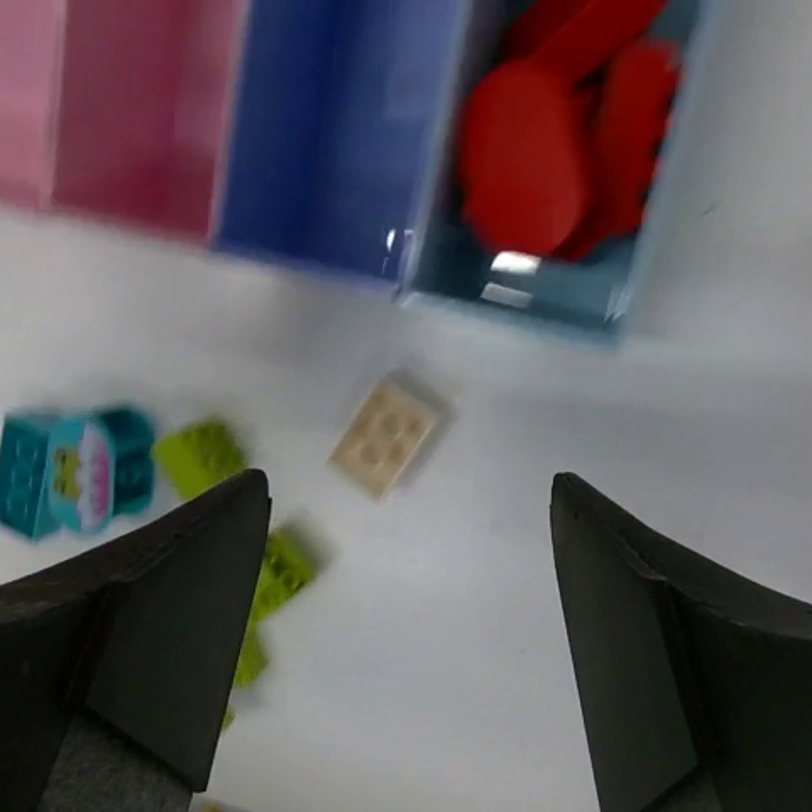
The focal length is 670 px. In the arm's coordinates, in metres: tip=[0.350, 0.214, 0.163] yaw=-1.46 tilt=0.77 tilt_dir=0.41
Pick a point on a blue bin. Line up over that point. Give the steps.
Blue bin: at (344, 105)
Where the gripper would land: (516, 397)
Offset right in the picture: about -0.076 m
Offset up in the picture: about 0.126 m
Picture right, in the arm's axes = (cos(yaw), sin(yaw)) = (cos(-1.46), sin(-1.46)) = (0.111, -0.994)
Picture up, in the arm's axes = (-sin(yaw), cos(yaw)) = (0.994, 0.111)
Move = offset right * picture right + offset up * picture up = -0.076 * (0.111, -0.994) + 0.126 * (0.994, 0.111) = (0.117, 0.090) m
Goal = tip + move = (0.350, 0.214) + (0.117, 0.090) = (0.467, 0.304) m
Distance to move = sqrt(0.117^2 + 0.090^2) = 0.148 m
Lined up before moving (within 0.02 m)? 0.148 >= 0.02, so no
